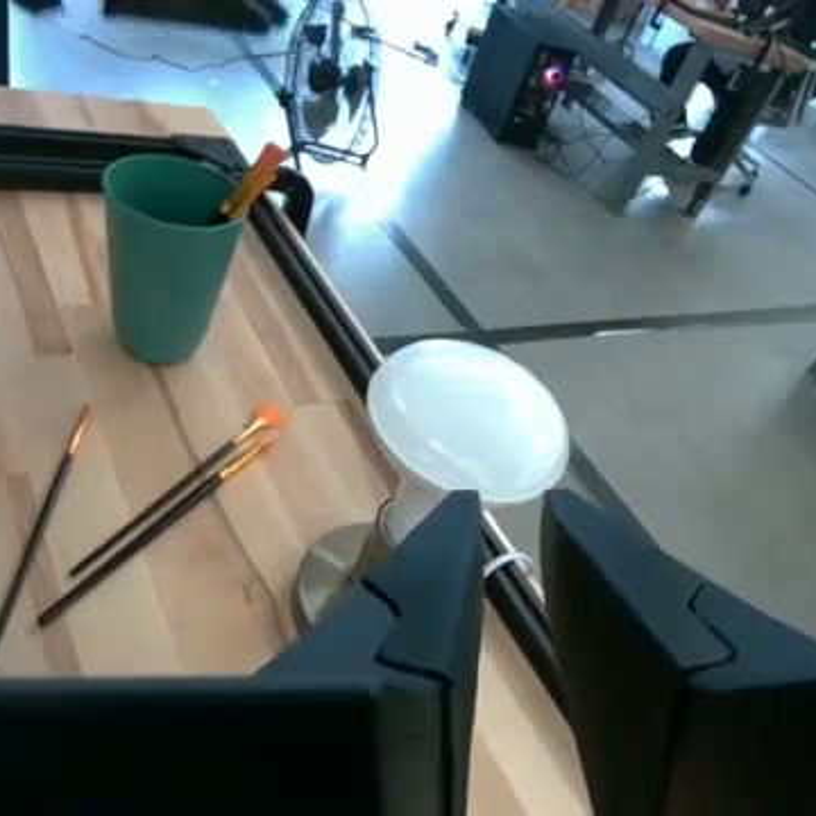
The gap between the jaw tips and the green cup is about 15.7in.
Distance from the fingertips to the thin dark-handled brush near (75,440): 16.1in.
